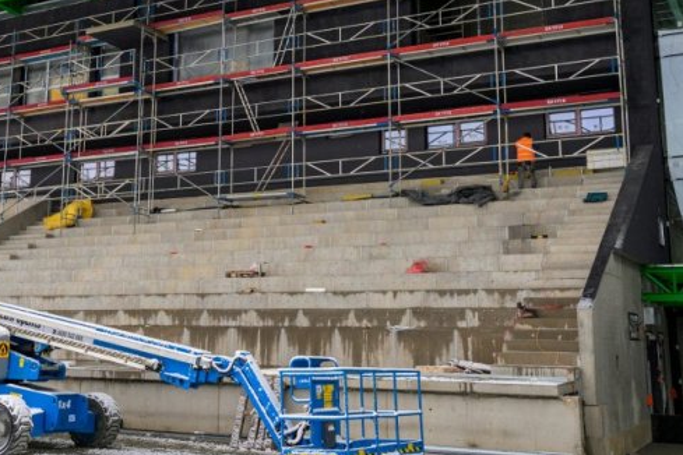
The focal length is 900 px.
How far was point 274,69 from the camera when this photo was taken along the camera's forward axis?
24.6 metres

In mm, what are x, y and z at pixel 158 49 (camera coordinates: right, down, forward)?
(-5737, -5576, 27460)

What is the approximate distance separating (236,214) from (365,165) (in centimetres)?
370

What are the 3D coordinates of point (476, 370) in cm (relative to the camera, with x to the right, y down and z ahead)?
(201, 212, 1397)

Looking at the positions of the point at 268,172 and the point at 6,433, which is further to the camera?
the point at 268,172

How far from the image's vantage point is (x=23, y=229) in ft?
86.9

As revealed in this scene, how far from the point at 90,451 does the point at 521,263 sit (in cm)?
852

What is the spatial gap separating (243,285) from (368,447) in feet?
27.5

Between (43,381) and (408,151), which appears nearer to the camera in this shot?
(43,381)

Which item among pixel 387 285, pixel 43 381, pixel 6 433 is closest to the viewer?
pixel 6 433

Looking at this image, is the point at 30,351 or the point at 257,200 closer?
the point at 30,351

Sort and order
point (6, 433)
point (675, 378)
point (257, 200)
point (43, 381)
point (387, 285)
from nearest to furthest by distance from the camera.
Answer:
1. point (6, 433)
2. point (43, 381)
3. point (387, 285)
4. point (675, 378)
5. point (257, 200)

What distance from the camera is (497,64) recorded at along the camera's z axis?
22.3m

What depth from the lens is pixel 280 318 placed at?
16.4 metres

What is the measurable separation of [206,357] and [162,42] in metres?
17.8

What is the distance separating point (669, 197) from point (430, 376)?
34.3 feet

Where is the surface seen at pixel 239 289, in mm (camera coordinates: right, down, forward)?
(-2104, 1266, 18512)

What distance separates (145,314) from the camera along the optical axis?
17757 mm

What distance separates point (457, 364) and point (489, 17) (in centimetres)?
1199

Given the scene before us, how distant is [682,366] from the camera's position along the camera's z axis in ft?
68.5

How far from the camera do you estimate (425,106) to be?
2392 cm

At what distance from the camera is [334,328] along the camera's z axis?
1565cm

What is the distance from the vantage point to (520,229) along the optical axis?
61.6 feet
